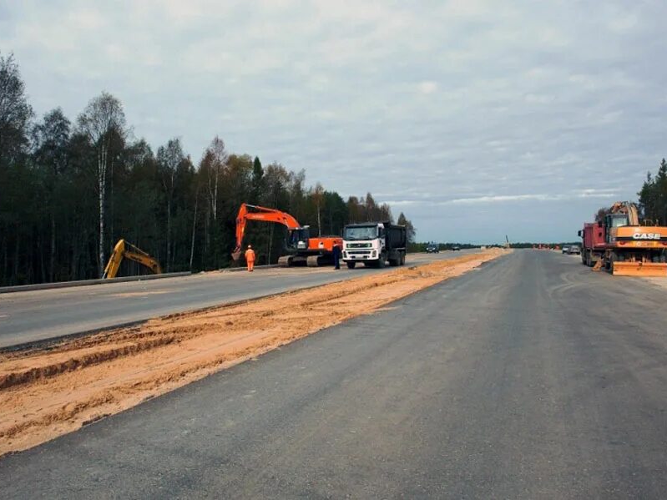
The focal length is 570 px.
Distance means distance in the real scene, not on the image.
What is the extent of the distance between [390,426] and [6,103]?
112ft

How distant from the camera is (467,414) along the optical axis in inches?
224

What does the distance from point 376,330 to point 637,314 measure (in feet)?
23.1

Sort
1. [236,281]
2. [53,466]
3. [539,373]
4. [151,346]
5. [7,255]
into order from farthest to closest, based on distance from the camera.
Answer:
[7,255], [236,281], [151,346], [539,373], [53,466]

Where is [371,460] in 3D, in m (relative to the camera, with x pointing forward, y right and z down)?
(4.47, 0.29, 1.66)

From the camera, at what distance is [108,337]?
1018cm

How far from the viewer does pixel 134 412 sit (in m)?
5.67

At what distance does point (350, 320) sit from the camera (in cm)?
1211

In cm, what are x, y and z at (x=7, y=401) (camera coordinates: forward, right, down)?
(622, -360, 167)

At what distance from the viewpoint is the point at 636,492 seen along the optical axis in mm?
3959

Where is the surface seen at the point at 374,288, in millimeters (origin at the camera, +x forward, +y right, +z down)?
(20969, 1505, 1417)

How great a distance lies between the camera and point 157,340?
9711 mm

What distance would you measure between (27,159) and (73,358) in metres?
44.2

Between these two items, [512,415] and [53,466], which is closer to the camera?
[53,466]

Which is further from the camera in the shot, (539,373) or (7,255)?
(7,255)

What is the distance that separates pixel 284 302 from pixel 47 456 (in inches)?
461

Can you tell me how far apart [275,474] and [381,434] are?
1237 mm

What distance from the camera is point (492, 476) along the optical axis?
4.20 meters

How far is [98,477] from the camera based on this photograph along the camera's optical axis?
13.5 ft

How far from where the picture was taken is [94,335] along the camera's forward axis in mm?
10606

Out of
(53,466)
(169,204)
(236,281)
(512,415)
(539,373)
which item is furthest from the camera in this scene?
(169,204)

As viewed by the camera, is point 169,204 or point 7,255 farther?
point 169,204

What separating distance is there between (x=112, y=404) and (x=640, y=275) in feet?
95.2
